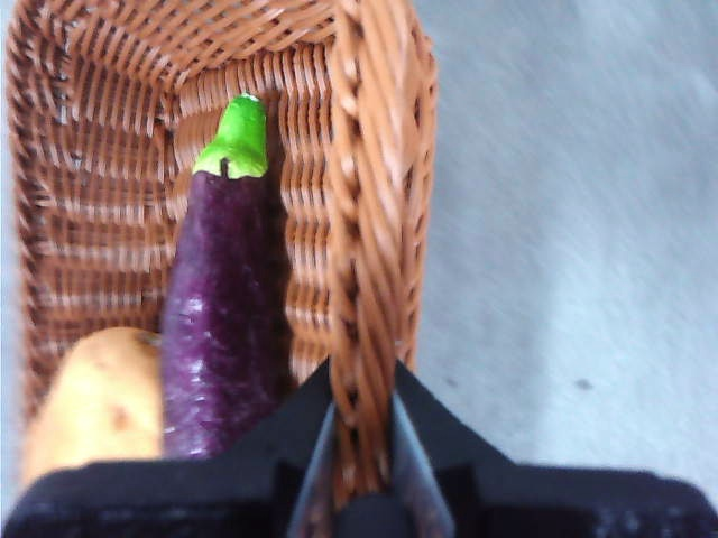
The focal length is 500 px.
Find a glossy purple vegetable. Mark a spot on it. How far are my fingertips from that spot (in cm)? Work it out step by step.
Where the fingertips would meet: at (371, 388), depth ≈ 12.3 cm
Glossy purple vegetable: at (220, 374), depth ≈ 16.1 cm
Forward = object depth - fingertip depth = 16.1 - 12.3 = 3.8 cm
Right of the fingertips ≈ -4.8 cm
Down from the fingertips ≈ 0.5 cm
Distance = sqrt(forward^2 + right^2 + down^2) = sqrt(3.8^2 + (-4.8)^2 + 0.5^2) = 6.1 cm
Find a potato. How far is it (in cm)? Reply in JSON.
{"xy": [101, 411], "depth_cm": 18.2}
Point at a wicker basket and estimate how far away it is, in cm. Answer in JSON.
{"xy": [120, 84], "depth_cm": 22.7}
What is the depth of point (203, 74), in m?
0.222
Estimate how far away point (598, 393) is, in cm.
21.3
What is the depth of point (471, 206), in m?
0.226
